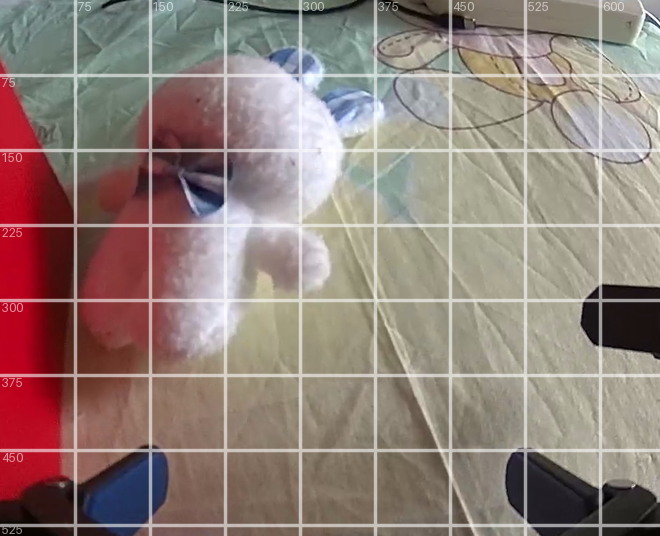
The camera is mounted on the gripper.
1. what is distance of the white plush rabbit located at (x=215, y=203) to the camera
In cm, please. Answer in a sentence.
The estimated depth of the white plush rabbit located at (x=215, y=203) from the camera is 17.7 centimeters.
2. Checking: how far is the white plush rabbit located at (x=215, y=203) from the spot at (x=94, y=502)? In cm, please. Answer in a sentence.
From the white plush rabbit located at (x=215, y=203) to the spot at (x=94, y=502) it is 11.0 centimeters.
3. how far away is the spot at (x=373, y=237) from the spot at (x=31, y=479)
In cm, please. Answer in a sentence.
The 3D distance between the spot at (x=31, y=479) and the spot at (x=373, y=237) comes to 16.6 centimeters.
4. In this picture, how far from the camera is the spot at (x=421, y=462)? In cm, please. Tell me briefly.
The spot at (x=421, y=462) sits 17.1 centimeters from the camera.
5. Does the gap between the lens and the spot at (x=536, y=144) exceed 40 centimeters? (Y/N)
N
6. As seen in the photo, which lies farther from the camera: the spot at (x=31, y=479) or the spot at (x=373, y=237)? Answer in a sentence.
Of the spot at (x=31, y=479) and the spot at (x=373, y=237), the camera is farther from the spot at (x=373, y=237).
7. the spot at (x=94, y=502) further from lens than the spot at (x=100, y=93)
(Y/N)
N
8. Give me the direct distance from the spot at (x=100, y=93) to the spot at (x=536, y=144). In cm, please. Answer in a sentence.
The vector from the spot at (x=100, y=93) to the spot at (x=536, y=144) has a length of 26.2 centimeters.
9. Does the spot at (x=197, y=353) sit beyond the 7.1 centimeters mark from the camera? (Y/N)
Y
